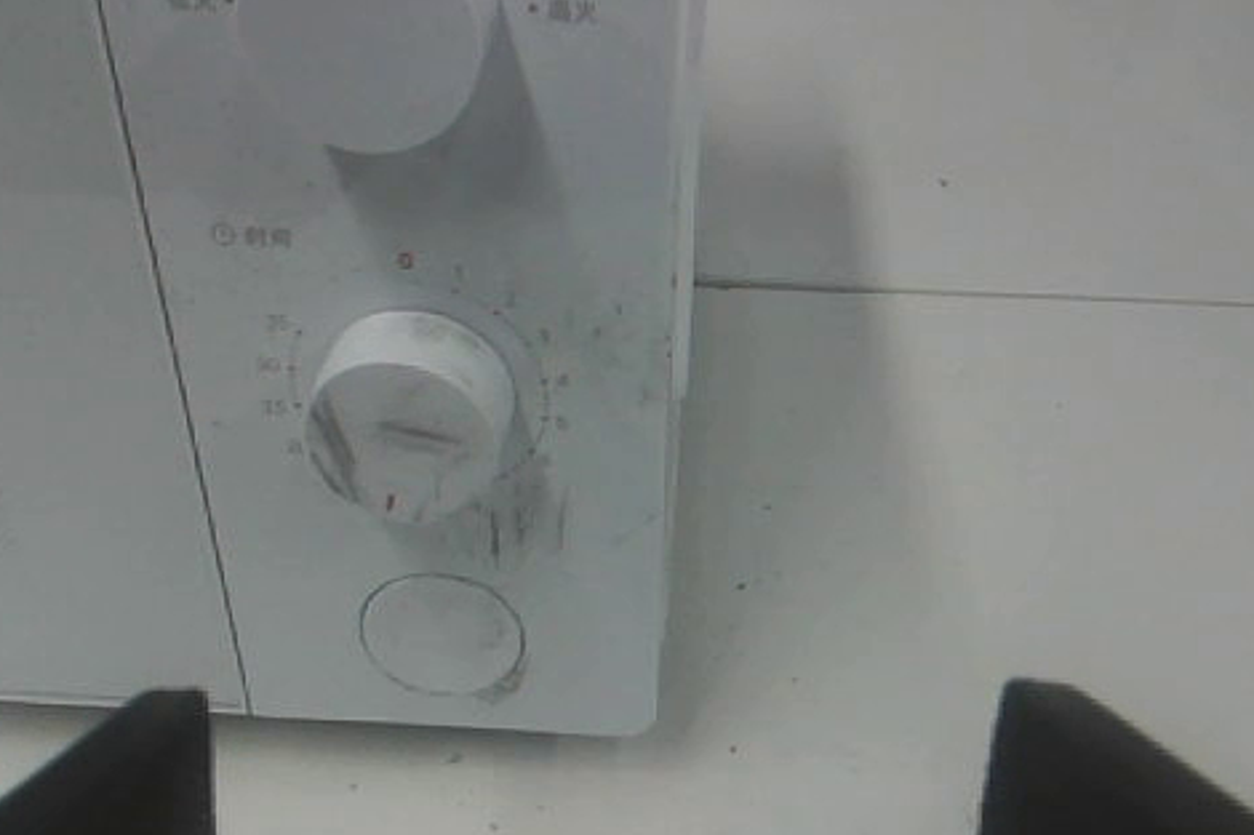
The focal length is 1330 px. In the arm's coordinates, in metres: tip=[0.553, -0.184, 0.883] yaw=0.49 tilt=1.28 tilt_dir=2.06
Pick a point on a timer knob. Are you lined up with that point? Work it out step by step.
Timer knob: at (366, 17)
Spot straight below the gripper: below the picture
Error right in the picture ≈ -0.034 m
Error up in the picture ≈ 0.121 m
Picture right, in the arm's axes = (cos(yaw), sin(yaw)) = (cos(0.49), sin(0.49)) = (0.882, 0.471)
Picture up, in the arm's axes = (-sin(yaw), cos(yaw)) = (-0.471, 0.882)
Move = error right × picture right + error up × picture up = -0.034 × (0.882, 0.471) + 0.121 × (-0.471, 0.882) = (-0.087, 0.091) m
Target = tip + move = (0.553, -0.184) + (-0.087, 0.091) = (0.466, -0.093) m
Length of the move = √((-0.087)² + 0.091²) = 0.126 m
Lined up (within 0.02 m)? 0.126 ≥ 0.02, so no
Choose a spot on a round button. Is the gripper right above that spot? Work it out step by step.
Round button: at (444, 633)
Spot straight below the gripper: below the picture
Error right in the picture ≈ -0.028 m
Error up in the picture ≈ 0.126 m
Picture right, in the arm's axes = (cos(yaw), sin(yaw)) = (cos(0.49), sin(0.49)) = (0.882, 0.471)
Picture up, in the arm's axes = (-sin(yaw), cos(yaw)) = (-0.471, 0.882)
Move = error right × picture right + error up × picture up = -0.028 × (0.882, 0.471) + 0.126 × (-0.471, 0.882) = (-0.084, 0.098) m
Target = tip + move = (0.553, -0.184) + (-0.084, 0.098) = (0.469, -0.086) m
Length of the move = √((-0.084)² + 0.098²) = 0.129 m
Lined up (within 0.02 m)? 0.129 ≥ 0.02, so no
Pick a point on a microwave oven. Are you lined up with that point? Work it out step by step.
Microwave oven: at (222, 198)
Spot straight below the gripper: below the picture
Error right in the picture ≈ -0.064 m
Error up in the picture ≈ 0.136 m
Picture right, in the arm's axes = (cos(yaw), sin(yaw)) = (cos(0.49), sin(0.49)) = (0.882, 0.471)
Picture up, in the arm's axes = (-sin(yaw), cos(yaw)) = (-0.471, 0.882)
Move = error right × picture right + error up × picture up = -0.064 × (0.882, 0.471) + 0.136 × (-0.471, 0.882) = (-0.121, 0.090) m
Target = tip + move = (0.553, -0.184) + (-0.121, 0.090) = (0.432, -0.094) m
Length of the move = √((-0.121)² + 0.090²) = 0.151 m
Lined up (within 0.02 m)? 0.151 ≥ 0.02, so no
